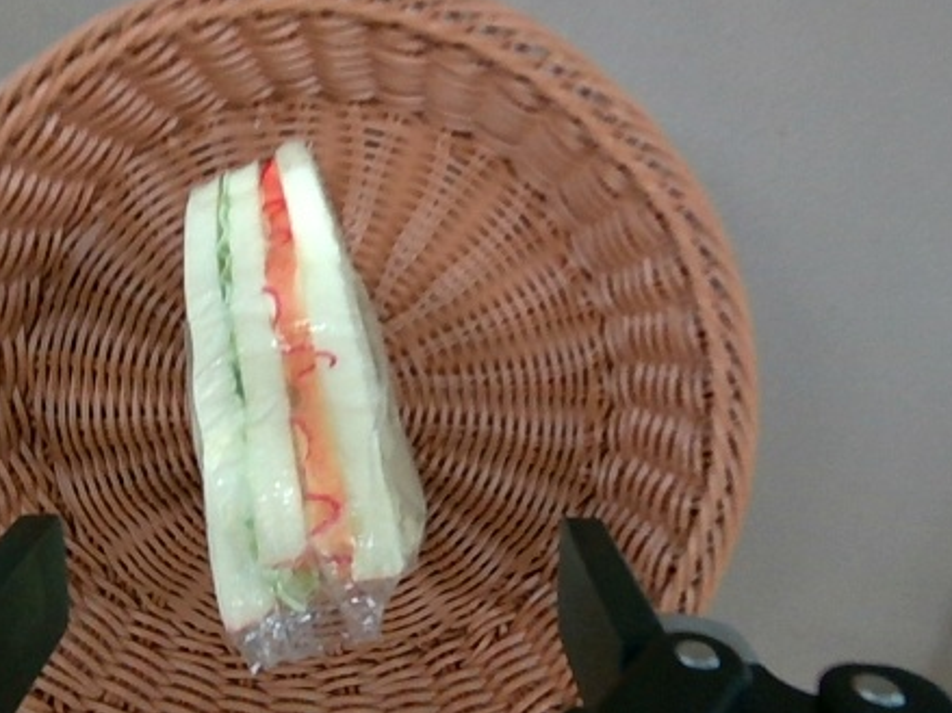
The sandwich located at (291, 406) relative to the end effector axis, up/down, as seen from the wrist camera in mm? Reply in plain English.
The sandwich located at (291, 406) is 4 mm up.
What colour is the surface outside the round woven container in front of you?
Grey
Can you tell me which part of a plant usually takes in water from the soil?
The roots usually take in water from the soil.
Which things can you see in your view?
I can see a wrapped sandwich in a wicker basket, a grey surface and the dark fingers of my gripper.
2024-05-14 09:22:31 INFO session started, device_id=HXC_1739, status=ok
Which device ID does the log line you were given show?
The device ID in the log line is HXC_1739.
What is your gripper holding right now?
Nothing
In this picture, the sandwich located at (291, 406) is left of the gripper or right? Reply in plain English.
My answer: left.
